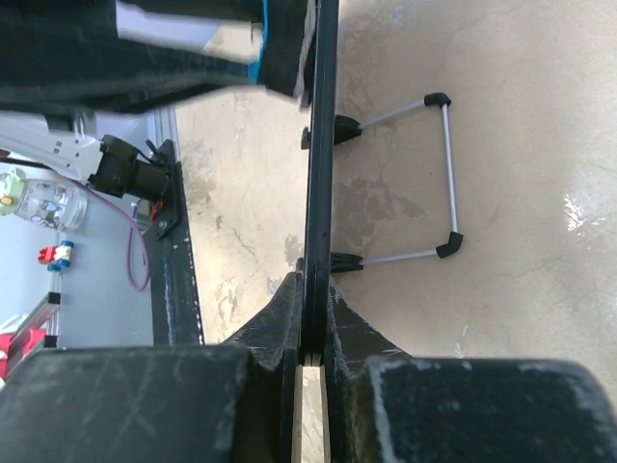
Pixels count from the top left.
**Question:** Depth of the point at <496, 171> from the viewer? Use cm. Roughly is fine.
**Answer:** 31

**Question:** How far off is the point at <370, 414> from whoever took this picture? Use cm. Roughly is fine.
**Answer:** 3

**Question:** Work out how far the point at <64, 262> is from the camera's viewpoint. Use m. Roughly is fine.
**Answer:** 0.91

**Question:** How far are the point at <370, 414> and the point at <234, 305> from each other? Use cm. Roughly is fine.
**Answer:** 47

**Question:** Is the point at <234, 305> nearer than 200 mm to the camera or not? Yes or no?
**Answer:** No

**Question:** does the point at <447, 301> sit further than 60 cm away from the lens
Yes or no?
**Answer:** No

